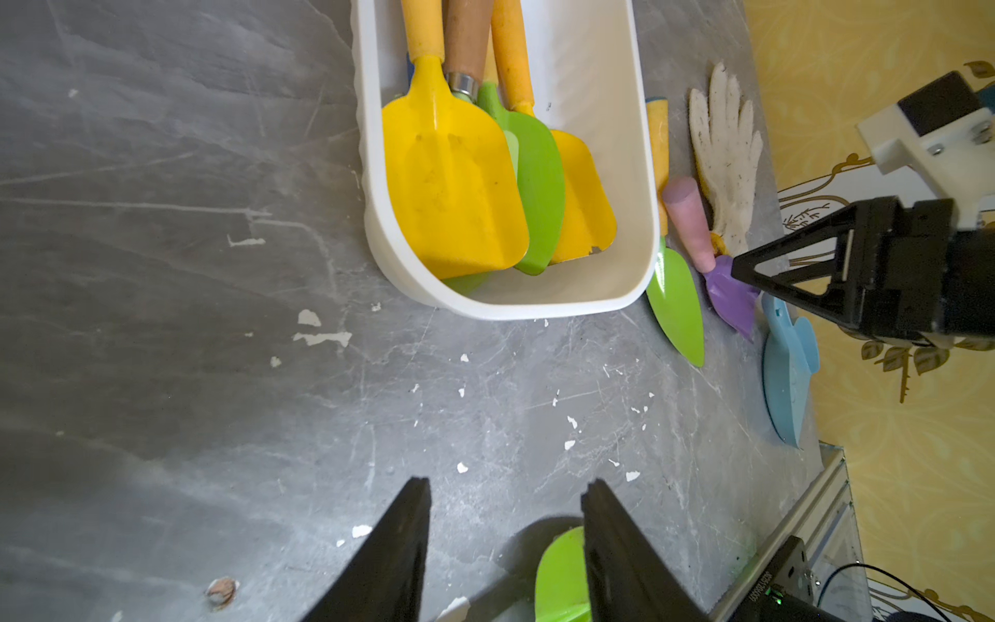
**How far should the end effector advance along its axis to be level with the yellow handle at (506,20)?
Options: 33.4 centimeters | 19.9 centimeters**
19.9 centimeters

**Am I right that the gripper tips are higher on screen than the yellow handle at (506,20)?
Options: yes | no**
no

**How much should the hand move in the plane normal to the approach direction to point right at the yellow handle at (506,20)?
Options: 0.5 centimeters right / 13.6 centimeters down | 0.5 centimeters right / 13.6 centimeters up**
0.5 centimeters right / 13.6 centimeters up

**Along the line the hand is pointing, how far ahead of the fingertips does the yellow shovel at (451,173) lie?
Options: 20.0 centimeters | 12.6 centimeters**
12.6 centimeters

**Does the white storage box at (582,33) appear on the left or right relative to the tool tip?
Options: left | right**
right

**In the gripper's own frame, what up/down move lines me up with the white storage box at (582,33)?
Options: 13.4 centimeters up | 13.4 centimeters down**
13.4 centimeters up

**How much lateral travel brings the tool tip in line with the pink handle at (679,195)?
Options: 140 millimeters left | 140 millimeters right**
140 millimeters right

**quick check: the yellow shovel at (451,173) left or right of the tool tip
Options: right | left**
left

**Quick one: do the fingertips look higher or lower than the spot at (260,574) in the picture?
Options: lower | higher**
higher

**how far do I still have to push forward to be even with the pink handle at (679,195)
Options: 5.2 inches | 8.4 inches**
8.4 inches

